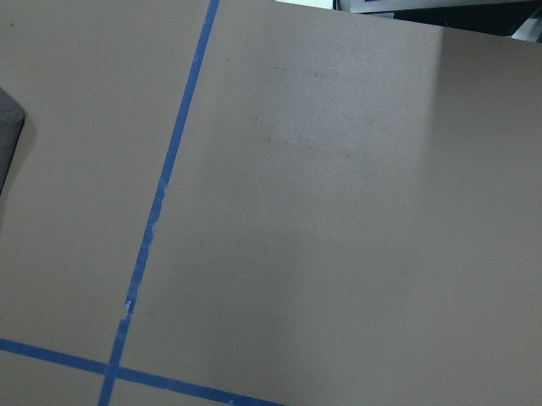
The estimated depth of the spot at pixel (257, 127) from the camera is 401mm.
From where the picture was taken, the spot at pixel (213, 337) is about 360mm away.
From where the picture was taken, the spot at pixel (322, 305) is about 363mm away.
